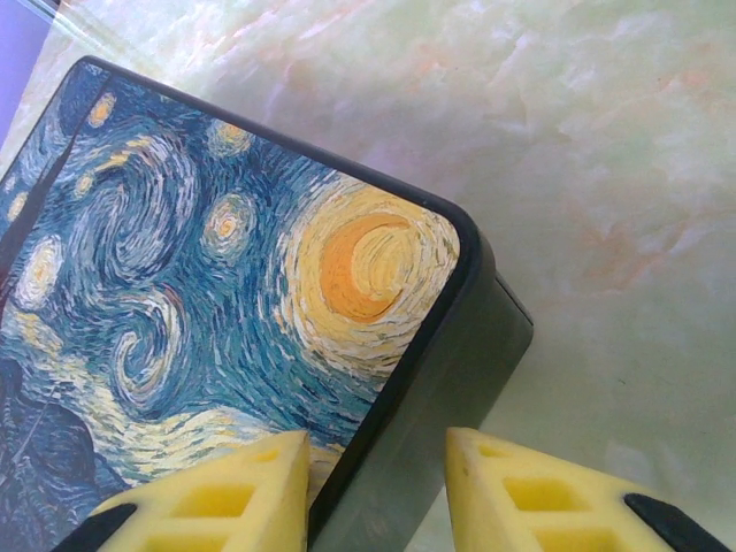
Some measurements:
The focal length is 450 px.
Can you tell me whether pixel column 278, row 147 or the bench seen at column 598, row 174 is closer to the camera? Pixel column 278, row 147.
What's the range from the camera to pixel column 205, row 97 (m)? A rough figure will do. 0.31 m.
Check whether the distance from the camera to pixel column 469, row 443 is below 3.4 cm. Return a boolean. False
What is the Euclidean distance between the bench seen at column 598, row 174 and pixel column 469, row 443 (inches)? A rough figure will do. 5 in.
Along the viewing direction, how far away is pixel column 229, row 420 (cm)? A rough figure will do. 11 cm.
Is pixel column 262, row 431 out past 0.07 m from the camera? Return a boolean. True
